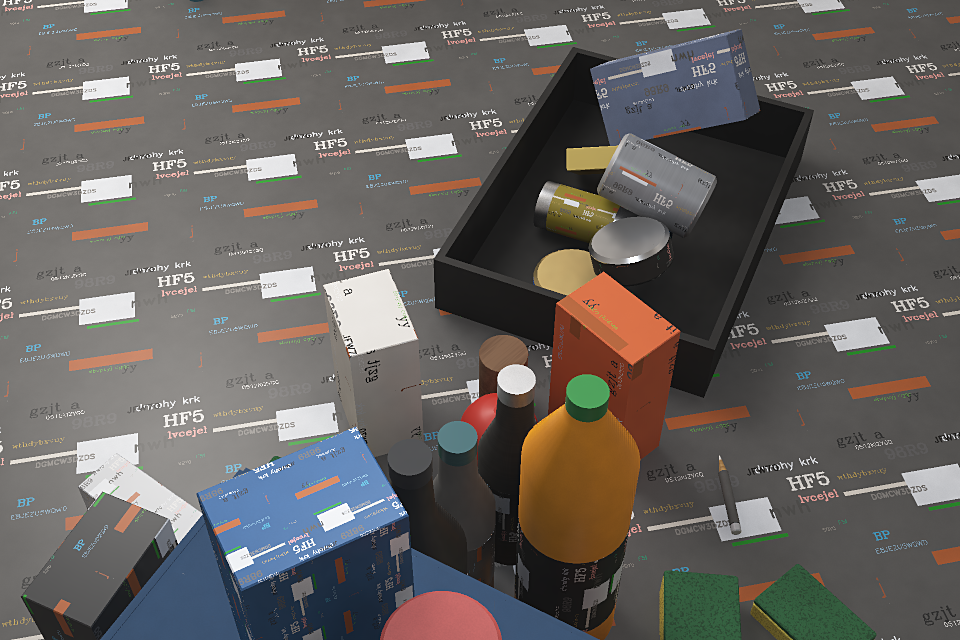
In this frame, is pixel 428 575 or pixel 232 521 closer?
pixel 232 521

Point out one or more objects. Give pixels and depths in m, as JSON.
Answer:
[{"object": "box", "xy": [98, 569], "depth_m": 0.909}]

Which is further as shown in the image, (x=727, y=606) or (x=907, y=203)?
(x=907, y=203)

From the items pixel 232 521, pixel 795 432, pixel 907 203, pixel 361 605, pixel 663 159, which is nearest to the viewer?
pixel 232 521

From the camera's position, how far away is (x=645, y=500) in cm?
115.8

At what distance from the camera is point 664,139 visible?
1503 mm

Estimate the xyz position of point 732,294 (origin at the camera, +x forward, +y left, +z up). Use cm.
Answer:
(123.3, -25.3, 2.6)

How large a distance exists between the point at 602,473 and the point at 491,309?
0.434m

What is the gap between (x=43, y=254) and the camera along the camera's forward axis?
137.2cm

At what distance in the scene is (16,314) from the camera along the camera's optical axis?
51.66 inches

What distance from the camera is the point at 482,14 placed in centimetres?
168.1

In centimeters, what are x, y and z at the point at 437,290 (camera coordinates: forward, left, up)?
(129.7, 4.5, 3.1)

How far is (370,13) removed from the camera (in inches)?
66.21

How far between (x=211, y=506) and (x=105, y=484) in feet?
1.829

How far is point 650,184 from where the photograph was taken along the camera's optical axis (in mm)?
1286

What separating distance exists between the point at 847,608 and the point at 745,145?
0.635m

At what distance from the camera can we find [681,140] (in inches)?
59.12

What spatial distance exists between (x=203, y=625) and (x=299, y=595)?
0.569ft
